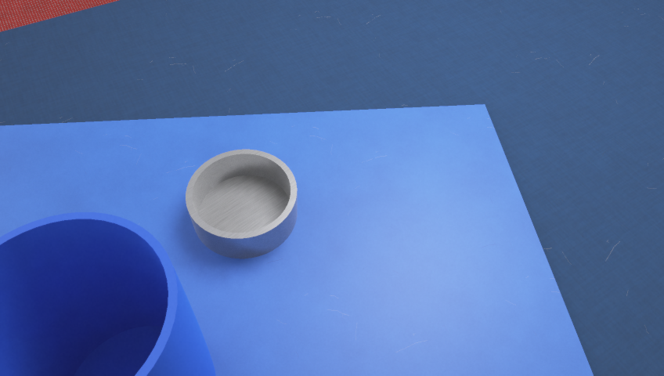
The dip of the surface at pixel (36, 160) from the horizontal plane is 0 deg.
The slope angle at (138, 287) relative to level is 89 deg.
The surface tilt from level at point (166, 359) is 90 deg.
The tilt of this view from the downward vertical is 37 deg.
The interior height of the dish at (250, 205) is 28 millimetres.
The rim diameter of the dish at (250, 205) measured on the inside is 74 millimetres.
